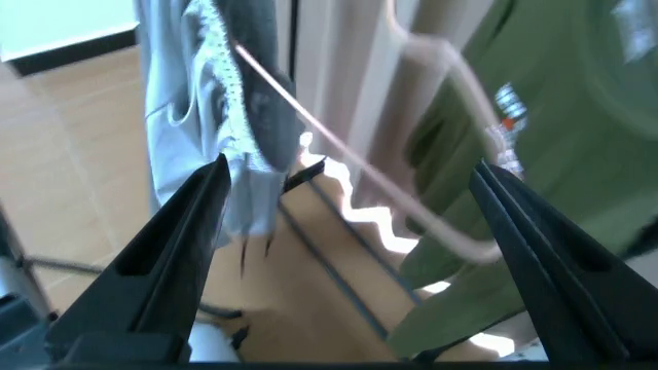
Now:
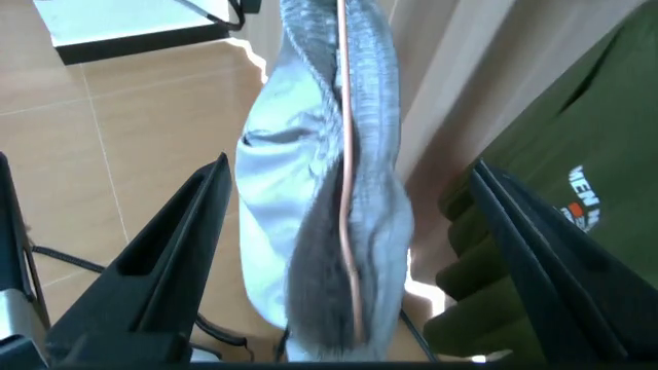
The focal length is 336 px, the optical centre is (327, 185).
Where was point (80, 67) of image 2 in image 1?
[35, 78]
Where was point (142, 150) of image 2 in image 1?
[114, 152]
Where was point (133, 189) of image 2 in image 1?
[111, 190]
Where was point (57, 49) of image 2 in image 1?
[9, 63]
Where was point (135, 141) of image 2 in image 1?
[105, 144]
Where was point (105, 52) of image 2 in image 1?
[59, 61]
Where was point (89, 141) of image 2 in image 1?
[59, 150]
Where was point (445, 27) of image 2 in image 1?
out of view
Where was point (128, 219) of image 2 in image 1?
[110, 219]
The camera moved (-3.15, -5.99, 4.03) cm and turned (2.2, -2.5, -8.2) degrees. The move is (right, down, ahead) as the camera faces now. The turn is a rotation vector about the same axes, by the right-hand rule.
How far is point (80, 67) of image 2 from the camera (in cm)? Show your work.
Same point in image 1: (35, 78)
Lens distortion: small
With the camera's turn undone = (35, 78) rotated by (-2.2, 2.5, 8.2) degrees = (80, 58)
Shift in y = 58 - 67 = -9 px, too small to triangulate
Depth ≈ 156.8 cm
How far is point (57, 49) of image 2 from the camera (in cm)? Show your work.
Same point in image 1: (9, 63)
Lens distortion: small
With the camera's turn undone = (9, 63) rotated by (-2.2, 2.5, 8.2) degrees = (58, 41)
Shift in y = 41 - 49 = -8 px, too small to triangulate
Depth ≈ 154.8 cm
